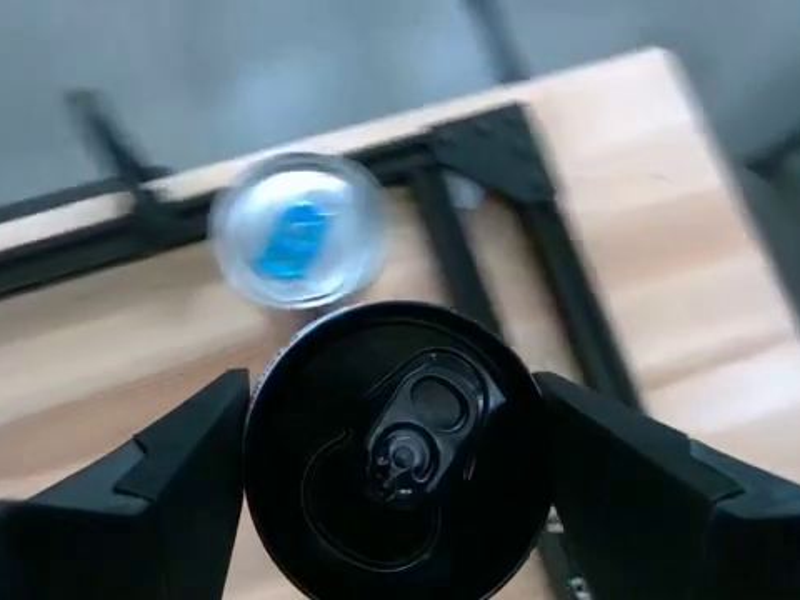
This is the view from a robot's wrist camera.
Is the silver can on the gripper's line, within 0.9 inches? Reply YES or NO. NO
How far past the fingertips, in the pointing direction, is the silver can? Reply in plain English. Looks like 2.9 inches.
